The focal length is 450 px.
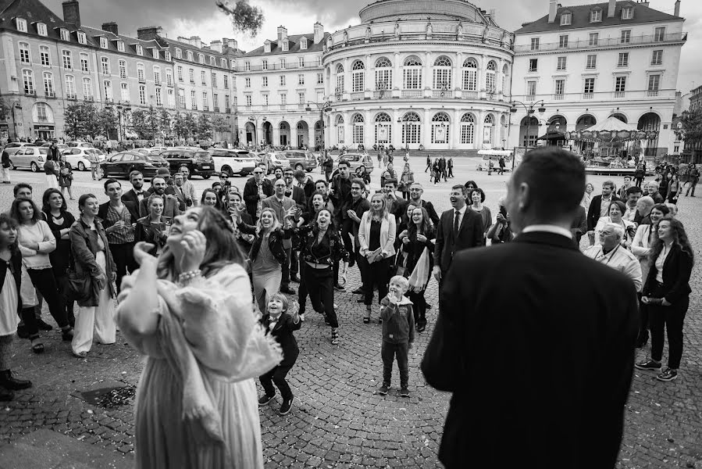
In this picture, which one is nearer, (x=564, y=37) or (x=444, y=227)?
(x=444, y=227)

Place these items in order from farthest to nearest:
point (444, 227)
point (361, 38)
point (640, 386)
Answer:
point (361, 38) → point (444, 227) → point (640, 386)

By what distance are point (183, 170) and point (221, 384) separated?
27.8 ft

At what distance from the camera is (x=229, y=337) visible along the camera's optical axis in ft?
6.67

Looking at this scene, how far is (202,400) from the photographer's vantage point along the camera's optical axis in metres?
2.04

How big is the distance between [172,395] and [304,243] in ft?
14.7

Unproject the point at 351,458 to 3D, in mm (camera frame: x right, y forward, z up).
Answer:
(0, 3775, -1891)

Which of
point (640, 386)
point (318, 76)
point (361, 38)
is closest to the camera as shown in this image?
point (640, 386)

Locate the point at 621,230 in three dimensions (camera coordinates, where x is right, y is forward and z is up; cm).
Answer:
(298, 492, 5)

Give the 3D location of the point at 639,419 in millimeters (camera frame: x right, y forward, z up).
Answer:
(2809, 4355, -1800)

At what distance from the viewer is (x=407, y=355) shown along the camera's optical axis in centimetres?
479

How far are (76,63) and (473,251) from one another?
7210 cm

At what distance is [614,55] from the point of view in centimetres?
5919

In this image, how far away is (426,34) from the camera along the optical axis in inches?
2093

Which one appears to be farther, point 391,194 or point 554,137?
point 554,137

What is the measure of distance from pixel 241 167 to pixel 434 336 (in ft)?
88.7

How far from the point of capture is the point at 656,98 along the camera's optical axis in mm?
58156

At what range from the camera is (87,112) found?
171 ft

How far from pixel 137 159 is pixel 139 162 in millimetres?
545

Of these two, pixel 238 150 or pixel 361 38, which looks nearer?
pixel 238 150

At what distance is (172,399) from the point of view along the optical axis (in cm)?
214

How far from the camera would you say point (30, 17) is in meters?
55.2

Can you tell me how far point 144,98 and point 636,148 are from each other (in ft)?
215
